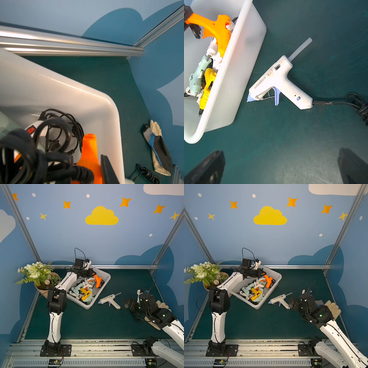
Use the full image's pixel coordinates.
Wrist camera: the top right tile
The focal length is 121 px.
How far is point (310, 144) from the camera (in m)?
0.281
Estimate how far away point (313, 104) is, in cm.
29.1
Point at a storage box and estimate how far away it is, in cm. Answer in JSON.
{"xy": [253, 34], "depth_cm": 35.7}
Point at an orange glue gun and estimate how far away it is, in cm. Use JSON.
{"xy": [216, 29], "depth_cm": 33.4}
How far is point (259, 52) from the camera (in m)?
0.409
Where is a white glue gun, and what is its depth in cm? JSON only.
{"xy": [280, 81], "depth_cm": 31.3}
